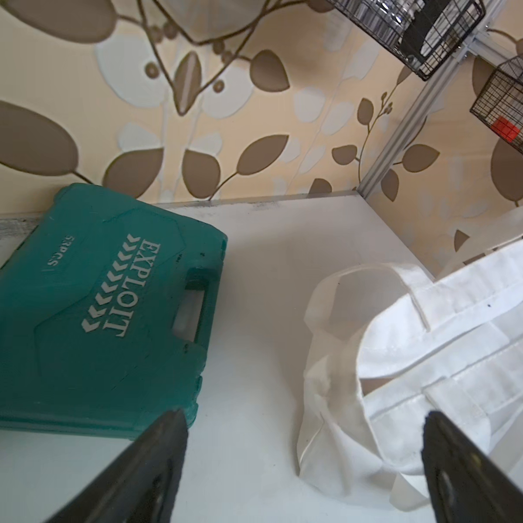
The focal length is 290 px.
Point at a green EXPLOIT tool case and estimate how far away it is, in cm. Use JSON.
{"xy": [59, 353], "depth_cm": 23.1}
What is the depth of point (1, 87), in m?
0.280
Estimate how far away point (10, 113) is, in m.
0.295
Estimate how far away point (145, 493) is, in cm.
7.4
